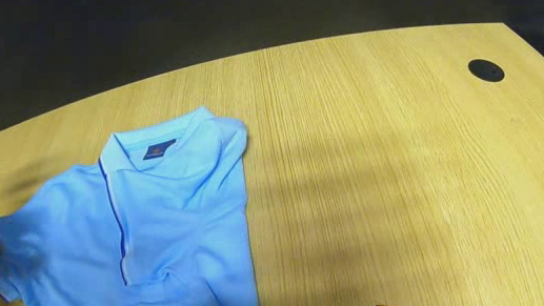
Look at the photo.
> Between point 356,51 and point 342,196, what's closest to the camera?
Point 342,196.
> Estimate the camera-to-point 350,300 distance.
23.7 cm.
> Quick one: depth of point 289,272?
26.4 cm.
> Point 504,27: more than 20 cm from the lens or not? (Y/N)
Y.
